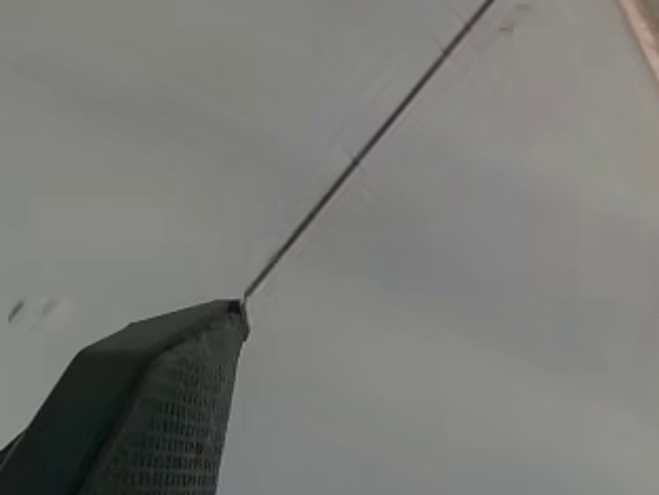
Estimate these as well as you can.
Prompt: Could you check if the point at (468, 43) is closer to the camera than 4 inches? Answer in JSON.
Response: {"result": false}

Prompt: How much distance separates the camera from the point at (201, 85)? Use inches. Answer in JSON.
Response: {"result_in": 7.0}

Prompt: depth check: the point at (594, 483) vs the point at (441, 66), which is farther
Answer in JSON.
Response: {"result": "point at (441, 66)"}

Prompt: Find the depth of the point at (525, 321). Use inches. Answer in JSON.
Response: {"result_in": 5.9}

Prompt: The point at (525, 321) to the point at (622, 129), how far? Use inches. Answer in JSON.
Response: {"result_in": 1.7}

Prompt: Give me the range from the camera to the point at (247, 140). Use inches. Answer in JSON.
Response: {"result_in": 6.8}

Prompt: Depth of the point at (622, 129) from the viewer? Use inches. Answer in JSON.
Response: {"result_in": 6.2}

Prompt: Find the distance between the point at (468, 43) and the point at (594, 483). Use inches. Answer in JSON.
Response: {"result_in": 3.6}

